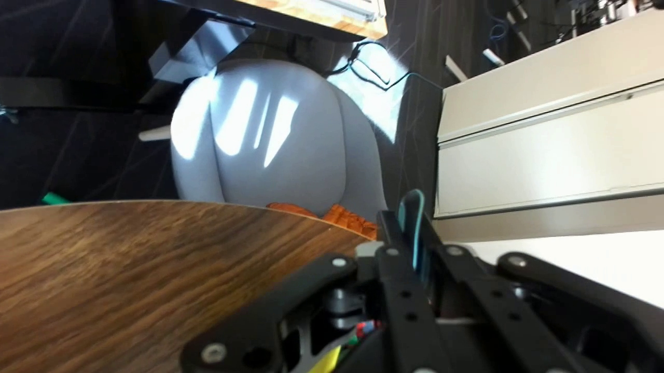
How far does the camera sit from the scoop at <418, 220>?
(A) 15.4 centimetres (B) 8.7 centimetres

(A)

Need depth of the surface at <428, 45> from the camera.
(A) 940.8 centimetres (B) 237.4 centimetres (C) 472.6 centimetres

(B)

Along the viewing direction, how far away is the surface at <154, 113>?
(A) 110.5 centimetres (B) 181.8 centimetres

(A)

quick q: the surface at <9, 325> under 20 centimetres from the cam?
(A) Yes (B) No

(A)

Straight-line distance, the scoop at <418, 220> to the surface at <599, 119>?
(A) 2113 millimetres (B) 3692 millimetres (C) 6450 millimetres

(A)

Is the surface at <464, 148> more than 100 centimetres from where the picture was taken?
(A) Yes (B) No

(A)

